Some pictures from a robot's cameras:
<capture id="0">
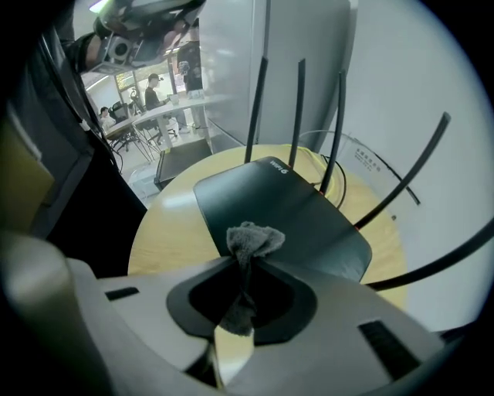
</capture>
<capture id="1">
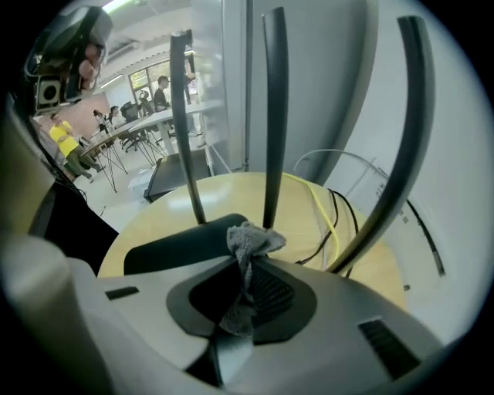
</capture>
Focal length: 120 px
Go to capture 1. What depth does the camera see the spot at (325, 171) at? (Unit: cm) 56.4
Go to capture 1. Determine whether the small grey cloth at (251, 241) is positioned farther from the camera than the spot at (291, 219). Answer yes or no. no
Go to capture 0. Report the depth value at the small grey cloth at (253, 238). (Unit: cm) 10.2
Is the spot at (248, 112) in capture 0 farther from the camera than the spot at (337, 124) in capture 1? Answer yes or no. no
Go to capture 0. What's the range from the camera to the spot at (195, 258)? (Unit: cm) 15.2
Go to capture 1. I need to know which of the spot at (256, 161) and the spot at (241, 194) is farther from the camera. spot at (256, 161)
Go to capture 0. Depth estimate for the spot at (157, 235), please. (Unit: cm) 16.7
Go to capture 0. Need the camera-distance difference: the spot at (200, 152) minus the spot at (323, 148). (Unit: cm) 33.0
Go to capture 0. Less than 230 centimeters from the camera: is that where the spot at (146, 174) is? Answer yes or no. yes
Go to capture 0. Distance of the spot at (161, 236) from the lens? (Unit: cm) 16.7
